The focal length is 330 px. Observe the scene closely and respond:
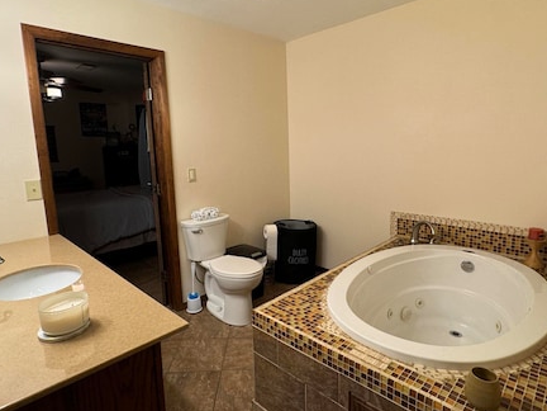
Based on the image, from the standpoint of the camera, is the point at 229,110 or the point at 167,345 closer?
the point at 167,345

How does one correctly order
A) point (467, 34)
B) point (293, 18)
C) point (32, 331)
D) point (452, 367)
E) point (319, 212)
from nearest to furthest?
point (32, 331), point (452, 367), point (467, 34), point (293, 18), point (319, 212)

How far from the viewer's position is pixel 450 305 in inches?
85.9

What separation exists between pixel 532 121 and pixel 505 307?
1.14 metres

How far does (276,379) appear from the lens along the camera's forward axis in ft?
5.14

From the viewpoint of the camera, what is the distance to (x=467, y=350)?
1251 millimetres

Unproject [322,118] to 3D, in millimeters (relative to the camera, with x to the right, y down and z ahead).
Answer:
(454, -814, 3028)

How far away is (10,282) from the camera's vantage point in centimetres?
144

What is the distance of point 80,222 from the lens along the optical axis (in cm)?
335

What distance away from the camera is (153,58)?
7.62 ft

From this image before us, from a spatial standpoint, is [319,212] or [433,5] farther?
[319,212]

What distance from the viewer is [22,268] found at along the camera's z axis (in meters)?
1.49

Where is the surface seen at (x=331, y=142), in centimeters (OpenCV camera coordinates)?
(53, -58, 300)

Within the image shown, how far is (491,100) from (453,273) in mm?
1159

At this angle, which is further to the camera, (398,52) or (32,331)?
(398,52)

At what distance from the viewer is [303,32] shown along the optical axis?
2.89 m

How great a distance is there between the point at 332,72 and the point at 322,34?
355mm

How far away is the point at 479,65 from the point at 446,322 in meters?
1.70

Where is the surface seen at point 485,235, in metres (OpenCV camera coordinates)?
(1.47, 0.20, 2.29)

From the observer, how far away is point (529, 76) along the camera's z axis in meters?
1.99

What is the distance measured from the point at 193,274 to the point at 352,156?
1.69 meters

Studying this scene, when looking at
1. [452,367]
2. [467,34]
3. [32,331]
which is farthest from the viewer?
[467,34]

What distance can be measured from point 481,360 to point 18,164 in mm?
2397
